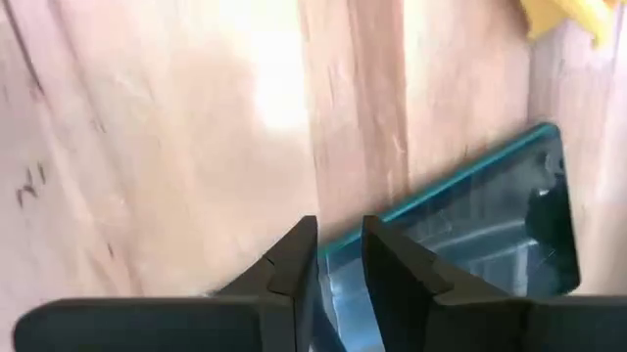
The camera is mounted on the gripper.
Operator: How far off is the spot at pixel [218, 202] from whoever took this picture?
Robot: about 12.5 cm
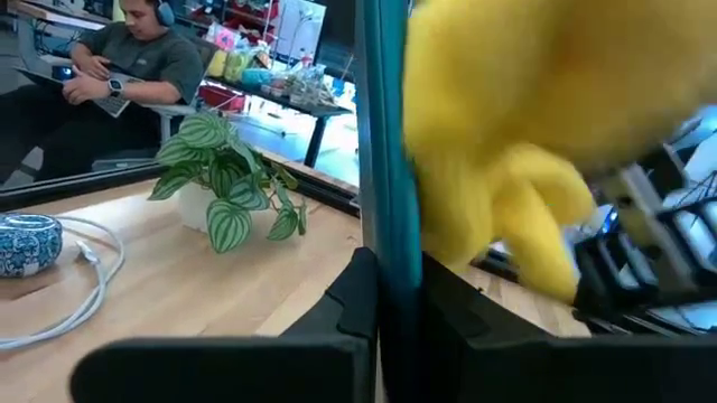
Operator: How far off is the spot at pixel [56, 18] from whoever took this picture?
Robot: about 303.9 cm
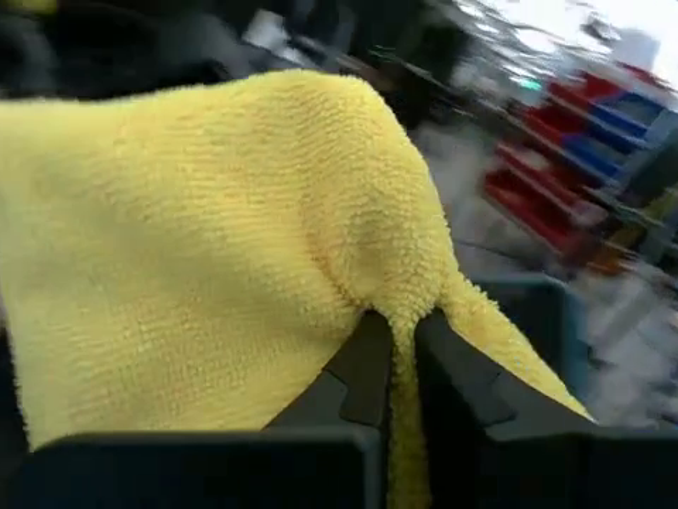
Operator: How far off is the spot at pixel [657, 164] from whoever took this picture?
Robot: about 221.0 cm
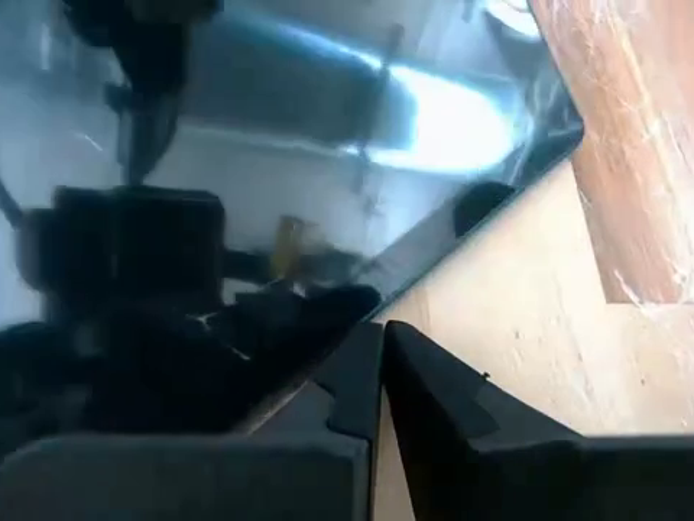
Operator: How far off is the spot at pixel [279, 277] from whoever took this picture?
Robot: about 11.2 cm
